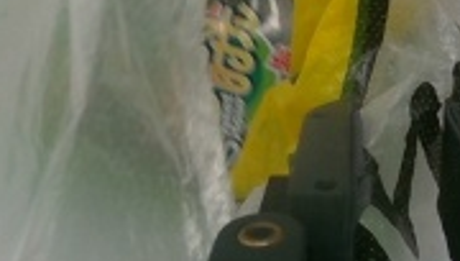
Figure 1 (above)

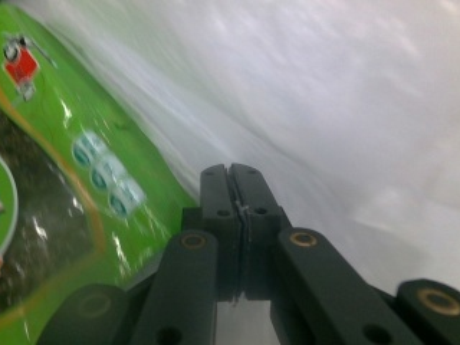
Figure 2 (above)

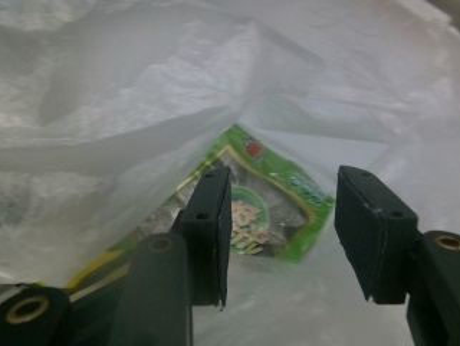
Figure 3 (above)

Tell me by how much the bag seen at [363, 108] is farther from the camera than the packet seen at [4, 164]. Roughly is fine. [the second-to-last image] About 38mm further away.
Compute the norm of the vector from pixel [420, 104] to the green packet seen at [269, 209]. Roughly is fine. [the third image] My estimate is 180mm.
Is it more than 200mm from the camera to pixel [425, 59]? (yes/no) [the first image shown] no
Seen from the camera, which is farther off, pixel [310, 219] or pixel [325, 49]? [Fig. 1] Pixel [325, 49] is the more distant one.
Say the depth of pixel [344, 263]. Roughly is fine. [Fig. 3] Its depth is about 209mm.
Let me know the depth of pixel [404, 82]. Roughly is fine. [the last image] 292mm or so.
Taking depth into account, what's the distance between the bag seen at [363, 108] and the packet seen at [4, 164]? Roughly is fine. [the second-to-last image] Close to 136mm.
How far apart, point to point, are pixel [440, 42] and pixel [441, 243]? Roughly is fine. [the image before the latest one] Around 88mm.
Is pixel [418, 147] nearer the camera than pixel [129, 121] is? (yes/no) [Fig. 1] yes
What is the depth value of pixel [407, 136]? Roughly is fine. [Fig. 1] Pixel [407, 136] sits about 100mm away.
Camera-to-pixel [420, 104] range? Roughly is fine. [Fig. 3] 276mm from the camera.
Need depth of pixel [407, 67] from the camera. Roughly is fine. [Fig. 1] 106mm, roughly.
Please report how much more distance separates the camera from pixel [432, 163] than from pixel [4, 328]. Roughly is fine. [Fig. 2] Depth difference is 41mm.
